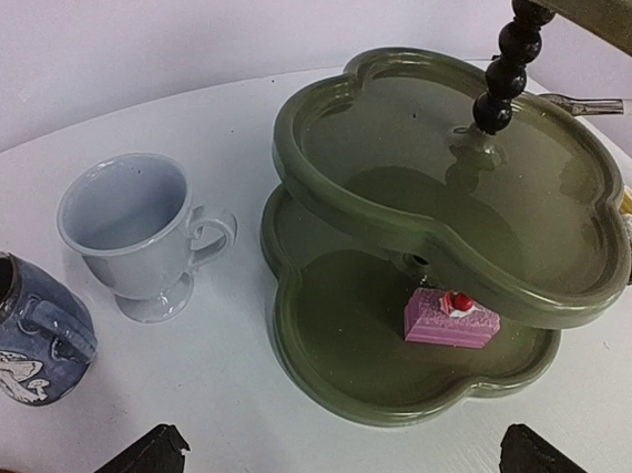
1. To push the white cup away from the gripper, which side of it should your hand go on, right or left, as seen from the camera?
right
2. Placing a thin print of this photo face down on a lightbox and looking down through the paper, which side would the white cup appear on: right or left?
right
